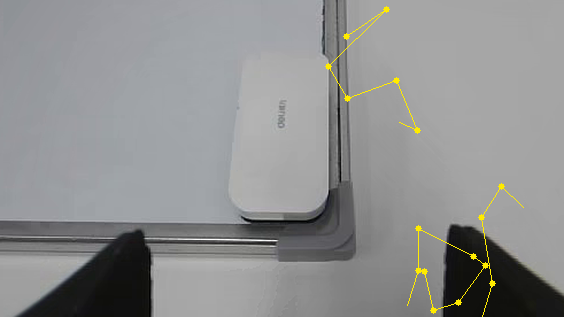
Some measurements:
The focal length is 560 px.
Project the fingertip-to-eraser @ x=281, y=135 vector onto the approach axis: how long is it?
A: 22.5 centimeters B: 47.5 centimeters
A

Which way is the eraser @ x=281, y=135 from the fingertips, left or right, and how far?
Left 0.5 centimeters.

